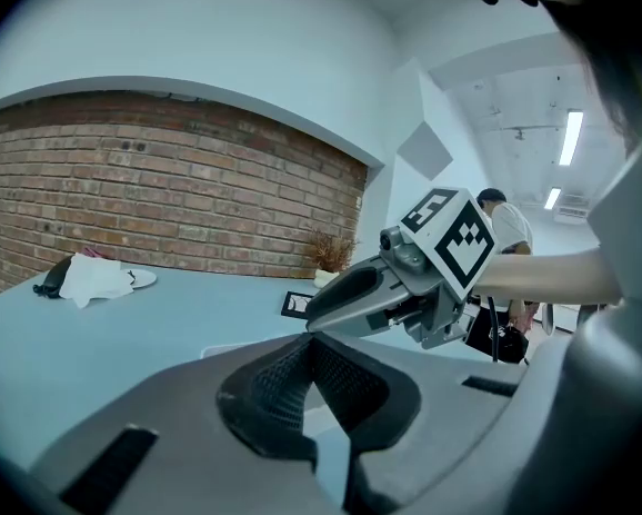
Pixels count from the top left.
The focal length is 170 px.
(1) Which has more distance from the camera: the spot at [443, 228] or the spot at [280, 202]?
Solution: the spot at [280, 202]
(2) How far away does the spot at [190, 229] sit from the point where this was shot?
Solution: approx. 20.8 inches
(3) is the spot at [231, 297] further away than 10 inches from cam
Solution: yes
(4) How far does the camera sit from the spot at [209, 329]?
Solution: approx. 11.1 inches
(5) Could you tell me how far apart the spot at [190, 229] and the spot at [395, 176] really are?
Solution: approx. 38.3 inches
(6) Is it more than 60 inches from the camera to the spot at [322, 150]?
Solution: no
